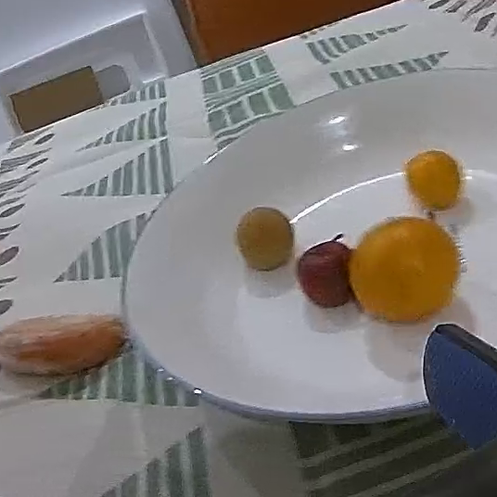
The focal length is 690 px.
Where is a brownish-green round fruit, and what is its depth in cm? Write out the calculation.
Position in the image: (265, 236)
Edges: (265, 207), (265, 271)
Span in pixels = 271 - 207 = 64 px
Real span: about 2.7 cm
Depth = focal length * real span / span in pixels = 690 * 2.7 / 64 = 29.1 cm
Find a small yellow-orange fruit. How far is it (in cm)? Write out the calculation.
Position in the image: (433, 179)
Edges: (428, 149), (442, 212)
Span in pixels = sqrt((442 - 428)^2 + (212 - 149)^2) = 65 px
Real span: about 2.7 cm
Depth = focal length * real span / span in pixels = 690 * 2.7 / 65 = 28.7 cm
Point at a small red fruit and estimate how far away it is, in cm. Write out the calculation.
Position in the image: (325, 274)
Edges: (322, 242), (326, 307)
Span in pixels = sqrt((326 - 322)^2 + (307 - 242)^2) = 65 px
Real span: about 2.5 cm
Depth = focal length * real span / span in pixels = 690 * 2.5 / 65 = 26.5 cm
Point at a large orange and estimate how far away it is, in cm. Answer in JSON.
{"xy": [402, 270], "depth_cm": 22.4}
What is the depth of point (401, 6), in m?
0.528
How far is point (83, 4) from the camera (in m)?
1.753
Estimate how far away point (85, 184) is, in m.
0.446
